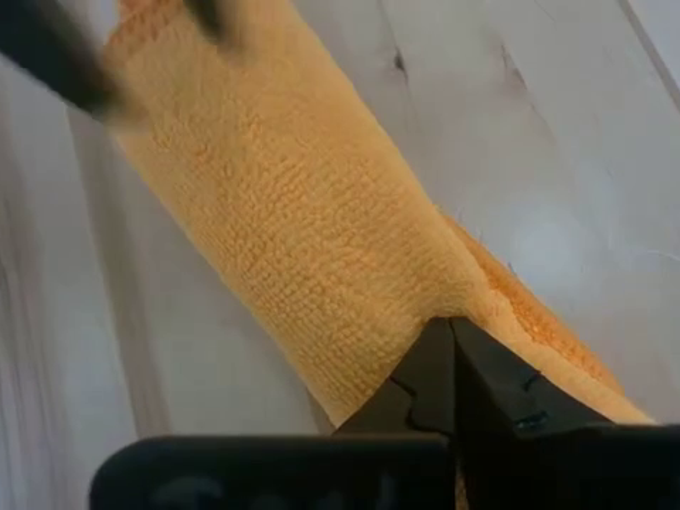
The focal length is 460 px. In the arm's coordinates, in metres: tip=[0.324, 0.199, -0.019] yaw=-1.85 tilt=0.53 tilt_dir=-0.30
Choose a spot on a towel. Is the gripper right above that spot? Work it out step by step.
Towel: at (261, 150)
Where the gripper would land: (440, 335)
Offset right in the image ≈ -0.043 m
Offset up in the image ≈ 0.041 m
Image right, in the arm's axes = (cos(yaw), sin(yaw)) = (cos(-1.85), sin(-1.85)) = (-0.276, -0.961)
Image up, in the arm's axes = (-sin(yaw), cos(yaw)) = (0.961, -0.276)
Move = offset right * image right + offset up * image up = -0.043 * (-0.276, -0.961) + 0.041 * (0.961, -0.276) = (0.051, 0.030) m
New position = tip + move = (0.324, 0.199) + (0.051, 0.030) = (0.375, 0.229) m
Length of the move = sqrt(0.051^2 + 0.030^2) = 0.059 m
Lined up (within 0.02 m)? 0.059 >= 0.02, so no
